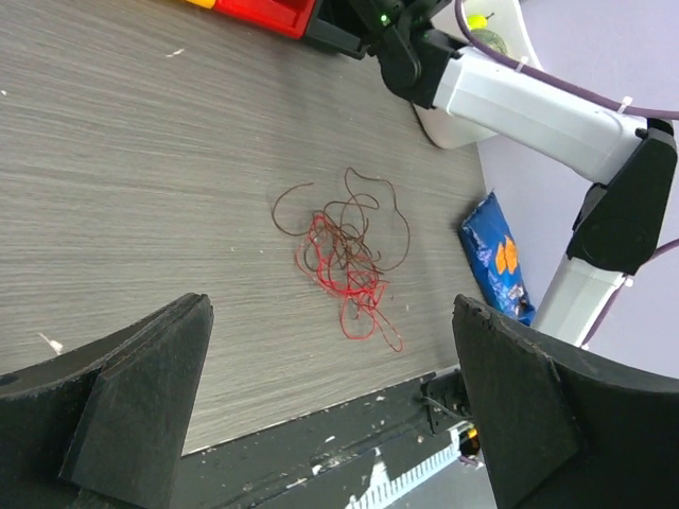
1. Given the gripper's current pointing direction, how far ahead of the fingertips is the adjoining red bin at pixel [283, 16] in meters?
~0.439 m
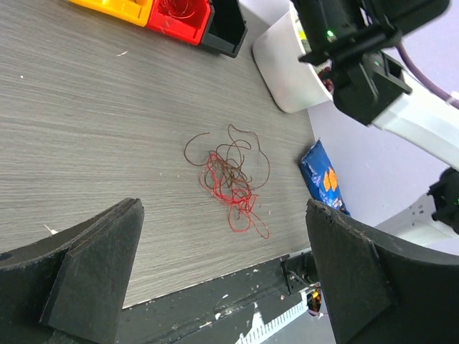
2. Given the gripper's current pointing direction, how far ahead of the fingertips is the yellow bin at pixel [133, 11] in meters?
~0.389 m
